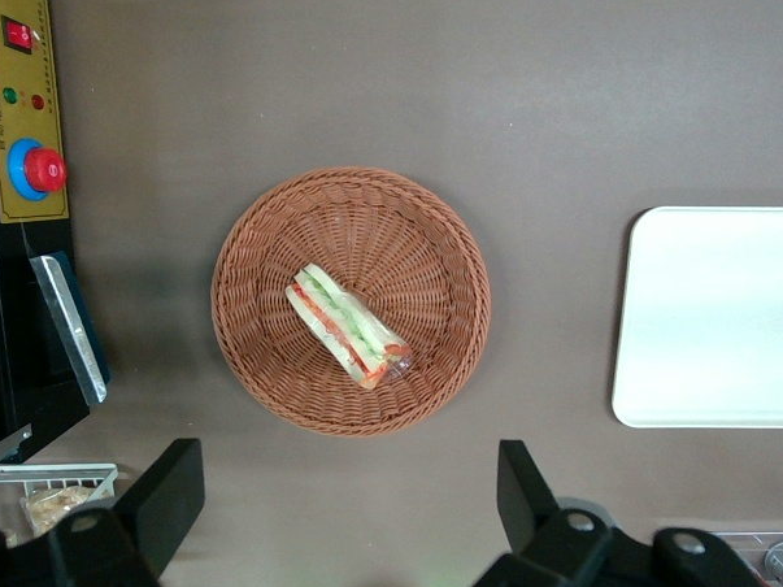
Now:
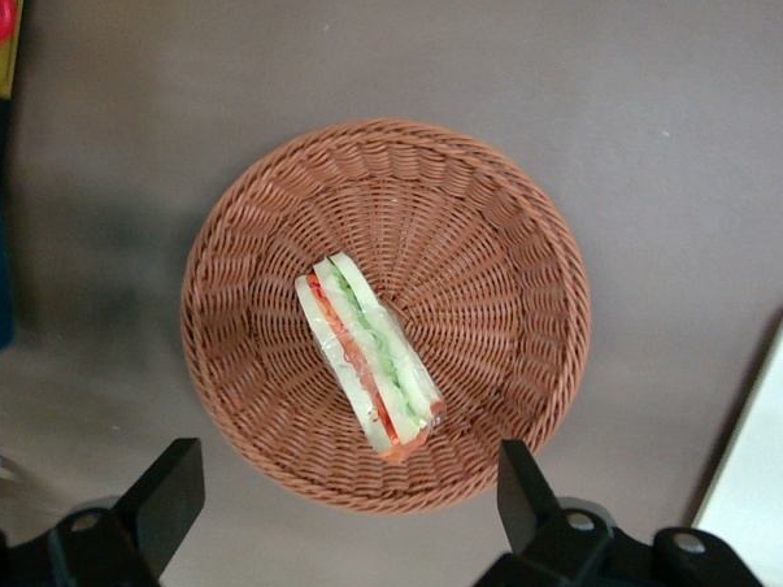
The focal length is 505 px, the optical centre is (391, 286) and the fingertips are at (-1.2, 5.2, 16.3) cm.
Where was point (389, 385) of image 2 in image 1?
[356, 340]
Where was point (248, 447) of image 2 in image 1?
[282, 409]
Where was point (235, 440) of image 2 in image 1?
[273, 407]
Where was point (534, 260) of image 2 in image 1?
[439, 235]
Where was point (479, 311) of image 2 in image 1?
[415, 279]
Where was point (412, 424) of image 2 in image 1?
[374, 359]
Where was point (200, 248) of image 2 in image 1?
[217, 284]
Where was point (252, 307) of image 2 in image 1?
[261, 315]
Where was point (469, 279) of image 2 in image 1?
[401, 259]
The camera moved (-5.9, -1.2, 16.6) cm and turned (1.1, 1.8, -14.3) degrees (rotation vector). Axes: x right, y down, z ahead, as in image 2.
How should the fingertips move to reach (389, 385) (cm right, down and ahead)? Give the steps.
Same point in image 1: (356, 340)
Lens distortion: small
Without the rotation = (356, 340) rotated by (-1.1, -1.8, 14.3) degrees = (327, 338)
Shift in x = 327 - 389 = -62 px
Pixels from centre = 327 - 391 = -64 px
Depth = (focal length * move right - pixels from centre * move ahead) / shift = (505 * (-5.9) - (-64) * 16.6) / (-62) = (-2979.5 - (-1062.4)) / (-62) = -1917.1 / (-62) = 30.9 cm
Right of the camera = (x - centre x) * depth / focal length = (389 - 391) * 30.9 / 505 = -0.1 cm
Down from the camera = (y - centre y) * depth / focal length = (385 - 286) * 30.9 / 505 = 6.1 cm
From the fingertips = (right, down, depth) - fingertips = (-0.1, 6.1, 30.9) - (-1.2, 5.2, 16.3) = (1.1, 0.9, 14.6) cm
Between the fingers? no
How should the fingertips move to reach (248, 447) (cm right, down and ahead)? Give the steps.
Same point in image 1: (282, 409)
Lens distortion: small
Without the rotation = (282, 409) rotated by (-1.1, -1.8, 14.3) degrees = (236, 387)
Shift in y = 387 - 447 = -60 px
Pixels from centre = 387 - 286 = 101 px
Depth = (focal length * move down - pixels from centre * move ahead) / shift = (505 * (-1.2) - 101 * 16.6) / (-60) = (-606 - 1676.6) / (-60) = -2282.6 / (-60) = 38.0 cm
Right of the camera = (x - centre x) * depth / focal length = (248 - 391) * 38.0 / 505 = -10.8 cm
Down from the camera = (y - centre y) * depth / focal length = (447 - 286) * 38.0 / 505 = 12.1 cm
From the fingertips = (right, down, depth) - fingertips = (-10.8, 12.1, 38.0) - (-1.2, 5.2, 16.3) = (-9.6, 6.9, 21.7) cm
Between the fingers? no
